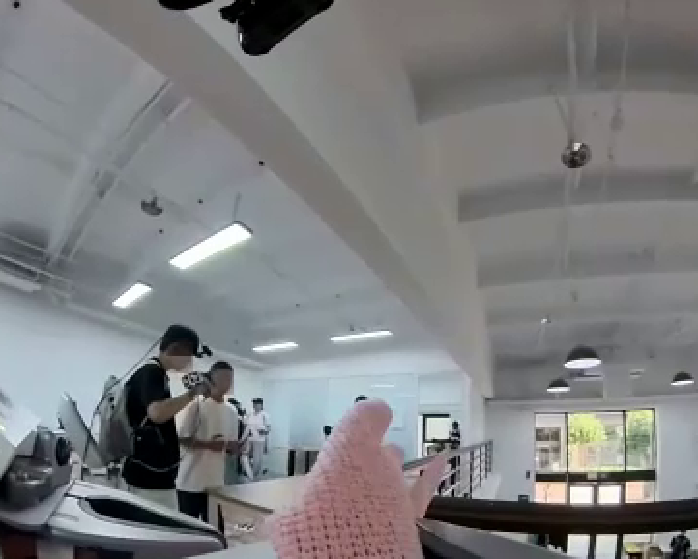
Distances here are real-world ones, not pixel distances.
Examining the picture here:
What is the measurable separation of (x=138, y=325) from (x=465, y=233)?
20.996 ft

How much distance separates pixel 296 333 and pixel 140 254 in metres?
3.622

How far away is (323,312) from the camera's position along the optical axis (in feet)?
21.099

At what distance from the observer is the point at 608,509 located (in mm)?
422

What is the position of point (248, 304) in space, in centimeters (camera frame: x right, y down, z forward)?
(-222.6, 48.8, 648.6)

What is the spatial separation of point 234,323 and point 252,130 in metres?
6.699

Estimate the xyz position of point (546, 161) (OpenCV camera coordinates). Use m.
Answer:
(1.974, -1.358, 2.751)

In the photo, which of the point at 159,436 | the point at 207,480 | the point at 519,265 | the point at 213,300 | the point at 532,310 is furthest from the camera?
the point at 213,300

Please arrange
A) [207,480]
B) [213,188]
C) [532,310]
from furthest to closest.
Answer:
[532,310] > [213,188] > [207,480]

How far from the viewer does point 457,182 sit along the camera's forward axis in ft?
10.743

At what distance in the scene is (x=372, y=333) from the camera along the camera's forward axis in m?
5.244

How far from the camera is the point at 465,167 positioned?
305.4 centimetres

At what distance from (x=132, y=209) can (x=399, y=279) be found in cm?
380.3

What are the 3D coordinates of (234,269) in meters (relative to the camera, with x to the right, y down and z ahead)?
(-1.984, -0.225, 5.177)

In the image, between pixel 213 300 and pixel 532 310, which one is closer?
pixel 532 310

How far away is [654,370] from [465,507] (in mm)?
7914

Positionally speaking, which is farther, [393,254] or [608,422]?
[608,422]

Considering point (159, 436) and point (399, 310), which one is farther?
point (399, 310)

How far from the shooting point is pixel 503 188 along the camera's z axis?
10.549 ft

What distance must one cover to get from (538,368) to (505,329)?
1943 mm

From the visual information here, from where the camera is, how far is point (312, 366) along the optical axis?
6698mm

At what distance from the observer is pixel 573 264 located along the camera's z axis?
390.0 cm

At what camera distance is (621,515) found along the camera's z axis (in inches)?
15.38
